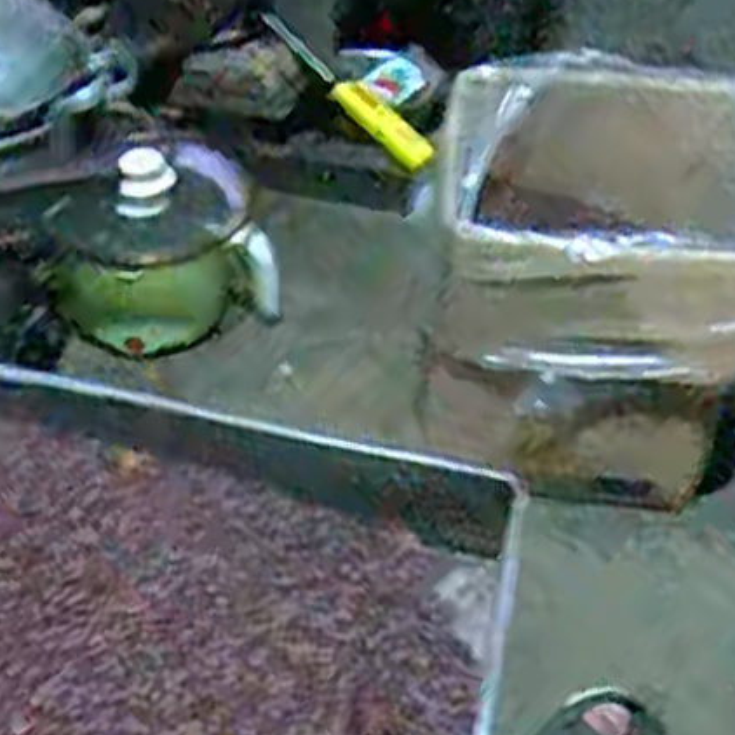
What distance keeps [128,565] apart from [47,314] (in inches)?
29.07

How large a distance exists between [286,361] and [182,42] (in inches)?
15.87

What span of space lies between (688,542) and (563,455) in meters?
0.152

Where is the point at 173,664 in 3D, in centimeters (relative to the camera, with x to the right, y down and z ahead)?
(-8.3, 12.7, 51.0)

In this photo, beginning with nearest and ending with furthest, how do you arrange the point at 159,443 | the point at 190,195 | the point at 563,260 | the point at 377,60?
1. the point at 159,443
2. the point at 563,260
3. the point at 190,195
4. the point at 377,60

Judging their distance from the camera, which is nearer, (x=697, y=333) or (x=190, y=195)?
(x=697, y=333)

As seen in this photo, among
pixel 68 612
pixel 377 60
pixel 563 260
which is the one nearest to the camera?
pixel 68 612

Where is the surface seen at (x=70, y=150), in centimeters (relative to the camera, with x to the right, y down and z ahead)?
(-31.8, -23.2, 129.5)

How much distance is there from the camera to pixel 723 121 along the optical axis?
1.199m

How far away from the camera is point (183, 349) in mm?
1295

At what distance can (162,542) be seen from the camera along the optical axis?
0.563 metres

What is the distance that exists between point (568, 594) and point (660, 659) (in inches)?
4.03

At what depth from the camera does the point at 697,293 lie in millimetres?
983

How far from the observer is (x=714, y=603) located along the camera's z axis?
3.773 ft

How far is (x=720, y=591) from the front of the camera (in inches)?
45.34

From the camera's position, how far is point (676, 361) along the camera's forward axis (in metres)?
1.014

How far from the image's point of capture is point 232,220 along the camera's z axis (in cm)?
131.8

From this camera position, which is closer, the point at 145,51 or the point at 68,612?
the point at 68,612

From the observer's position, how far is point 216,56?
1.463 m

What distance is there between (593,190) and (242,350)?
1.316ft

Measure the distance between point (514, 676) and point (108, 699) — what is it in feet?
2.475

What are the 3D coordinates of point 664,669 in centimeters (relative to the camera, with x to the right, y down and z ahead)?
(27.8, 28.4, 114.5)

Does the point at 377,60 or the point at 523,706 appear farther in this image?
the point at 377,60
